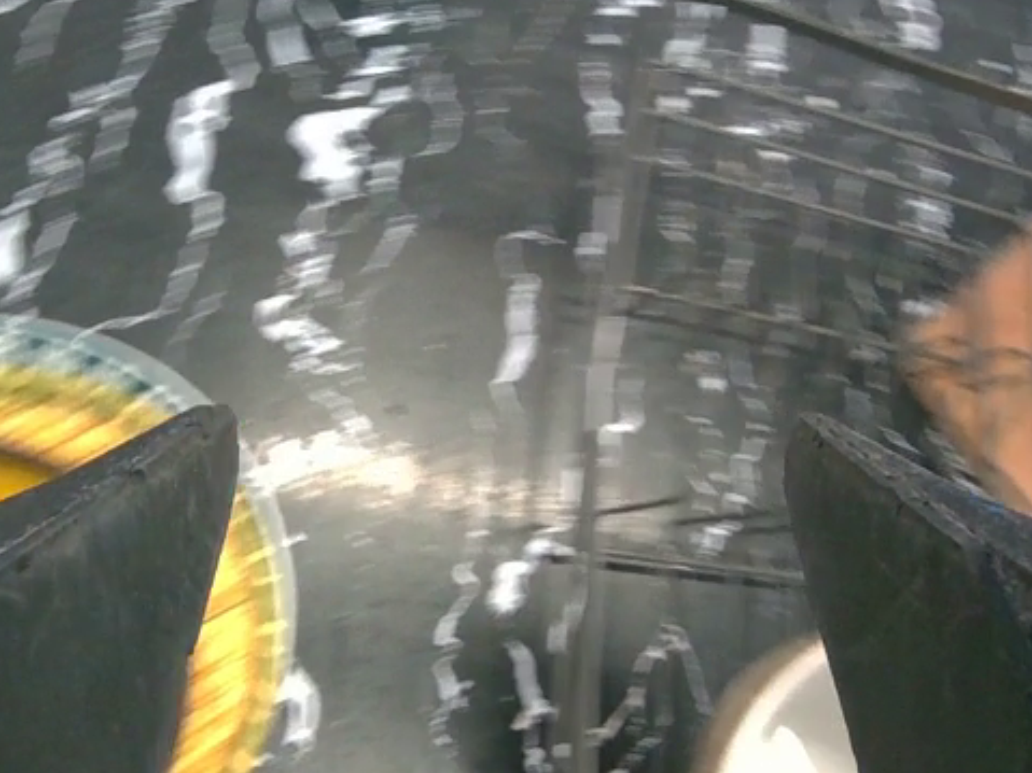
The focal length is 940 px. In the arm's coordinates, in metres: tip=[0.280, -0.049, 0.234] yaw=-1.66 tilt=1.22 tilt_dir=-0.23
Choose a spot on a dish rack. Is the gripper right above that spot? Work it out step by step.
Dish rack: at (809, 203)
Where the gripper would land: (300, 542)
Gap right in the image ≈ 0.235 m
Gap up in the image ≈ 0.174 m
Image right, in the arm's axes = (cos(yaw), sin(yaw)) = (cos(-1.66), sin(-1.66)) = (-0.089, -0.996)
Image up, in the arm's axes = (-sin(yaw), cos(yaw)) = (0.996, -0.089)
Move = gap right × image right + gap up × image up = 0.235 × (-0.089, -0.996) + 0.174 × (0.996, -0.089) = (0.152, -0.250) m
New position = tip + move = (0.280, -0.049) + (0.152, -0.250) = (0.432, -0.299) m
Length of the move = √(0.152² + (-0.250)²) = 0.293 m
Lined up (within 0.02 m)? 0.293 ≥ 0.02, so no
